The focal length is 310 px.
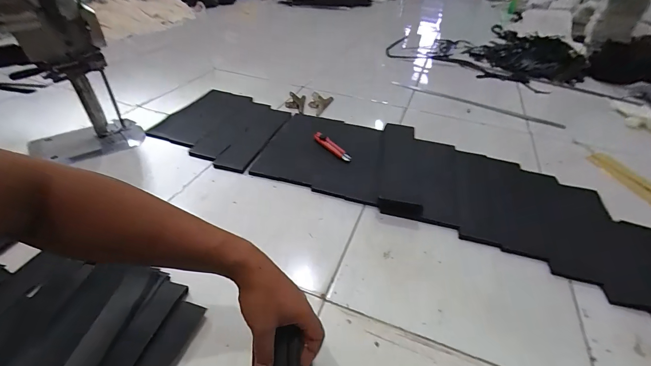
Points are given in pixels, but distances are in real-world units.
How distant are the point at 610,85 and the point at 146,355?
1.951m

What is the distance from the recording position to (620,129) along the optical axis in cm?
108.5

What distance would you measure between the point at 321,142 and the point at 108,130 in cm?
60.4

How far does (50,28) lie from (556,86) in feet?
5.619

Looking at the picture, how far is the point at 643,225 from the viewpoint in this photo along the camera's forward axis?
680mm

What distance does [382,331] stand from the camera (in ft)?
1.583

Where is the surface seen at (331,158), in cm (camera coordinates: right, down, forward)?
(1.6, -6.7, 85.6)

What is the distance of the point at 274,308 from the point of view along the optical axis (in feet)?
1.153

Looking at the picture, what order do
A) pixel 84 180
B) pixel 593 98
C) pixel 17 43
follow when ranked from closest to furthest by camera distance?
1. pixel 84 180
2. pixel 17 43
3. pixel 593 98

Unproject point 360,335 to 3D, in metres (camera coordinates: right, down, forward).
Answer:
(0.054, 0.233, 0.478)

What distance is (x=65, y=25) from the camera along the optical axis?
2.136ft

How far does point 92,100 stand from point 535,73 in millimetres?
1727

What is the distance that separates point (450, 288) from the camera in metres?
0.543

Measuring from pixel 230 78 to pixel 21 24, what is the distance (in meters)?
0.798

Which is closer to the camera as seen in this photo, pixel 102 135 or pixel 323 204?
pixel 323 204

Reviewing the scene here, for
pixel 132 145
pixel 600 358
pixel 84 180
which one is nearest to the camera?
pixel 84 180

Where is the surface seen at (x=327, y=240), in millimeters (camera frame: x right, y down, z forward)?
(5, 115, 624)

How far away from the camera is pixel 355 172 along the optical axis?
0.832 m

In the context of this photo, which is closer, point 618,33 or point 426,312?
point 426,312

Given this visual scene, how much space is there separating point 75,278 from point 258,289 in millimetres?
374

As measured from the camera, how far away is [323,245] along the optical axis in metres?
0.613

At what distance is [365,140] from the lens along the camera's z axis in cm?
85.2

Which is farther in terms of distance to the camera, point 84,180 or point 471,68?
point 471,68
